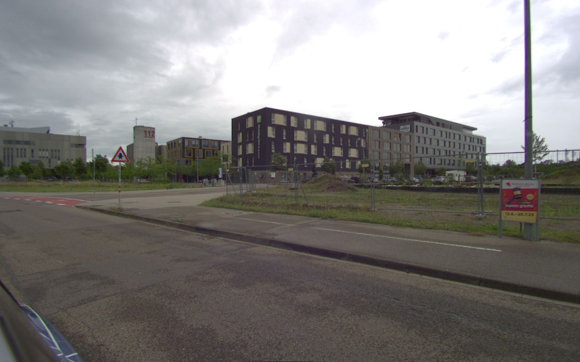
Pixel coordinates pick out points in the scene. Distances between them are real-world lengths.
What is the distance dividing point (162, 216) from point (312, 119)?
6443 cm

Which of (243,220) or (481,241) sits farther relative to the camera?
(243,220)

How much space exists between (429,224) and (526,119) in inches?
146

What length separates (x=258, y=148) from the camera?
2634 inches

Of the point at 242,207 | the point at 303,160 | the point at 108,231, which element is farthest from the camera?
the point at 303,160

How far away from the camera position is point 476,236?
6.95m

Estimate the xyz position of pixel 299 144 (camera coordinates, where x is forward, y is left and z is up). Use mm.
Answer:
(70856, -3254, 8140)

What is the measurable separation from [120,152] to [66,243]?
7.37 m

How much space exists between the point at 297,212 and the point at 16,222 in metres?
11.7

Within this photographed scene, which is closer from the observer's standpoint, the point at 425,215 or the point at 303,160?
the point at 425,215

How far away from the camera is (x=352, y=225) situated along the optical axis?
910 centimetres

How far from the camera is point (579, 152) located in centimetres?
793

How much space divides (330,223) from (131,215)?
8863mm

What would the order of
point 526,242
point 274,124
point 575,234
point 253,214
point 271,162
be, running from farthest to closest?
point 274,124
point 271,162
point 253,214
point 575,234
point 526,242

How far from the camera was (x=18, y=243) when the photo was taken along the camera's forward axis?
308 inches

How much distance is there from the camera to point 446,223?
9.14 m

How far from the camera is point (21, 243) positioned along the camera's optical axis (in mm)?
7888

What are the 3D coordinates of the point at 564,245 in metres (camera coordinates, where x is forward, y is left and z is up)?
(5.94, -5.50, -1.25)

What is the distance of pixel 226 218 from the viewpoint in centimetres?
1126

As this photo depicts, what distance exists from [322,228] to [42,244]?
7279mm

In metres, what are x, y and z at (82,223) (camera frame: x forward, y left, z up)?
(11.79, 7.95, -1.64)

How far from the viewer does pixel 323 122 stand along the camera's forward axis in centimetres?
7609

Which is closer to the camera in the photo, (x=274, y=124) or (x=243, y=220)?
(x=243, y=220)
